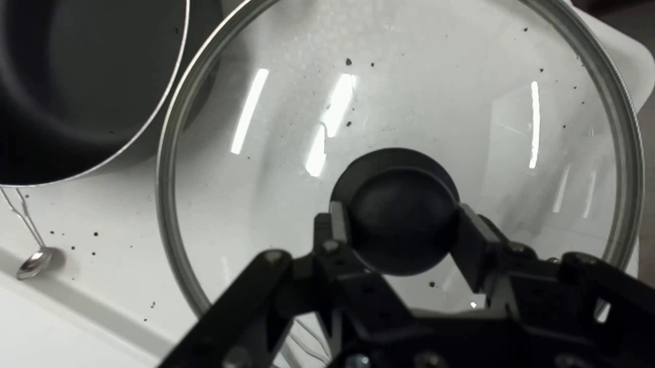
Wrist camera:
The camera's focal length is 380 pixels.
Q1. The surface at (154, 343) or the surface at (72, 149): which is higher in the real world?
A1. surface at (72, 149)

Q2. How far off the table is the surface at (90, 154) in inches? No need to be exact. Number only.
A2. 1

